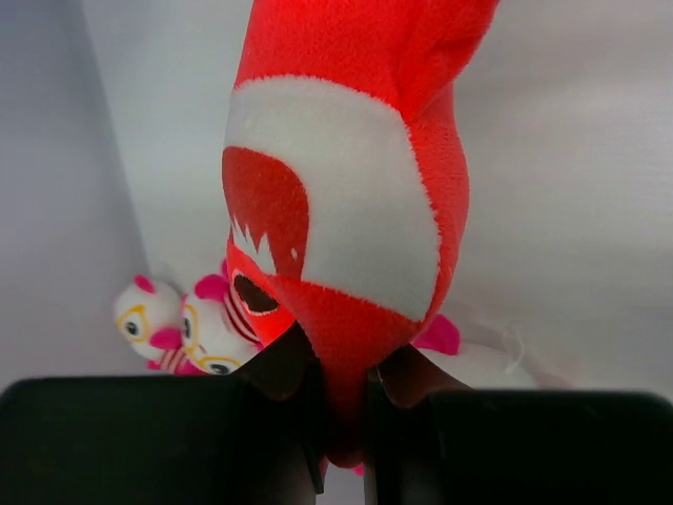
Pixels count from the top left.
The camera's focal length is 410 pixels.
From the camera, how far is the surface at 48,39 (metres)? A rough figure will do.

0.52 metres.

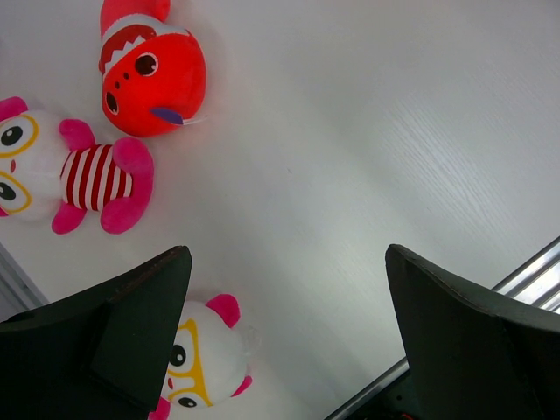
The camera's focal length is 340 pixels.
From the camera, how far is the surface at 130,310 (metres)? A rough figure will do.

0.10 metres.

